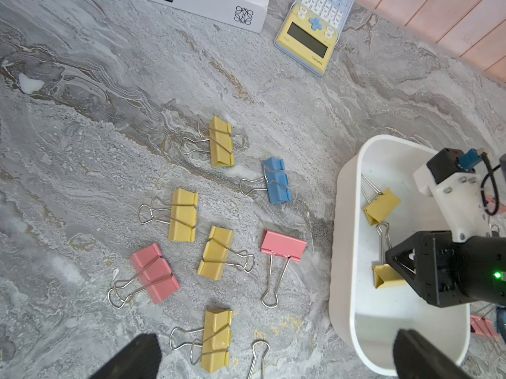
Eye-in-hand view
Question: Annotating this image, I draw a line starting at the gripper and ending at the yellow binder clip at x=378, y=208. Does it head left or right?
Answer: right

Question: In the camera view, which side of the yellow calculator, right or left, faces toward the gripper?
Answer: left

Question: Should a person facing the camera turn right to look at the white storage box at x=368, y=311?
Answer: no

Question: Compared with the pink clip at x=279, y=245, does the yellow calculator have more room between it and the photo's bottom edge?
Answer: yes

